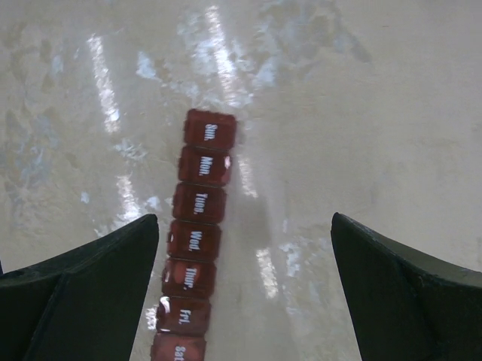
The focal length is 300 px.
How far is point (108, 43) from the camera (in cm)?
23.9
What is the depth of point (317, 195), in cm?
26.0
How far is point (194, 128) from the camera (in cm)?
22.4
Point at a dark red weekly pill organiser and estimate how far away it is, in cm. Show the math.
Pixel: (209, 131)
Endpoints: (168, 234), (219, 241)
Apparent span = sqrt((219 - 168)^2 + (241 - 234)^2) = 51 px
Actual span: about 3.9 cm
Depth = focal length * actual span / apparent span = 300 * 3.9 / 51 = 22.9 cm
